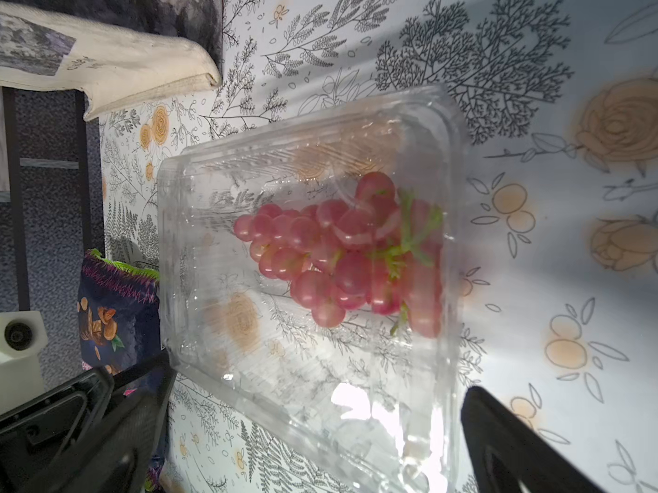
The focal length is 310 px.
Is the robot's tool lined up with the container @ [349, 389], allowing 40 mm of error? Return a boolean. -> false
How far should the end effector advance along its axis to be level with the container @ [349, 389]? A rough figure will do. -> 3 in
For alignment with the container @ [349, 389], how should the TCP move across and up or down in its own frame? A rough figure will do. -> 1 in right, 3 in down
